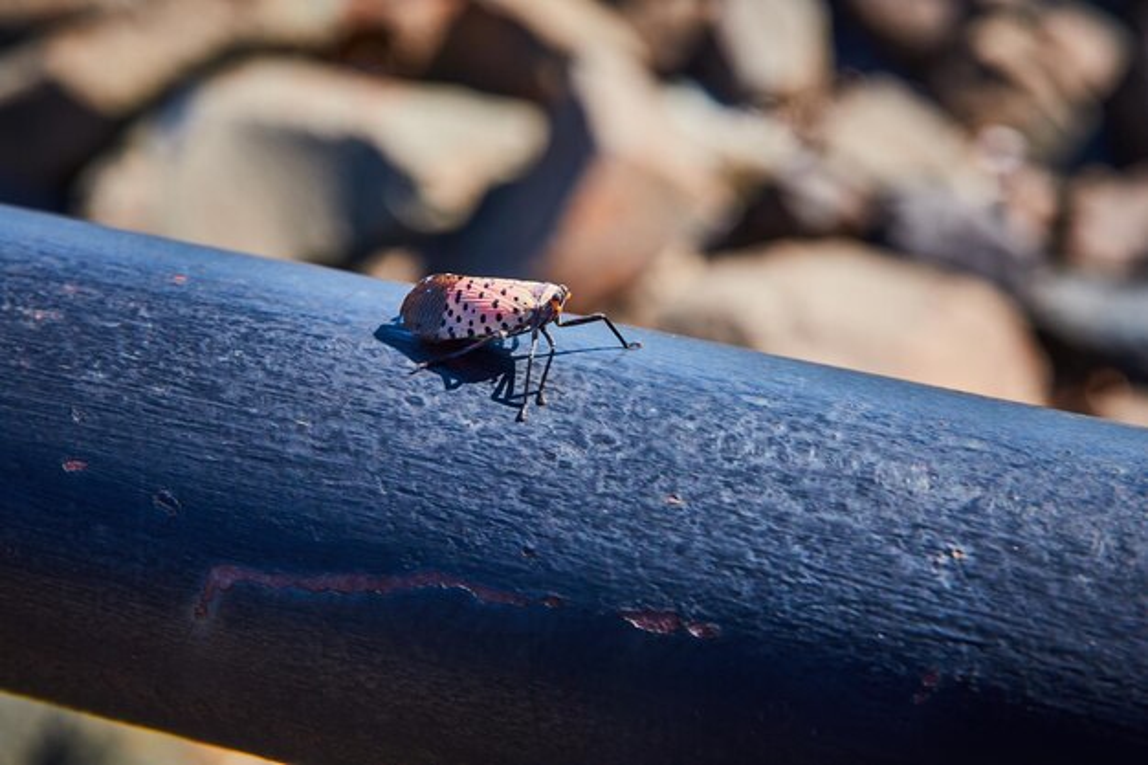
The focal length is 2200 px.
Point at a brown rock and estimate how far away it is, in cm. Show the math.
Pixel: (312, 162)
Edge pixels: (88, 184), (543, 140)
Size in the image = √((543 − 88)² + (184 − 140)²) = 457 px
Real size ≈ 19.7 cm
Distance from the camera = focal length × real size ÷ size in the image = 2200 × 19.7 ÷ 457 = 94.8 cm
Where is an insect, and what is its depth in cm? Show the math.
Pixel: (490, 318)
Edge pixels: (402, 305), (640, 343)
Size in the image = √((640 − 402)² + (343 − 305)²) = 241 px
Real size ≈ 3.6 cm
Distance from the camera = focal length × real size ÷ size in the image = 2200 × 3.6 ÷ 241 = 32.9 cm
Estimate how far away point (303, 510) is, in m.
0.259
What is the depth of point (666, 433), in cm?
26.4
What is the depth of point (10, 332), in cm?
27.6
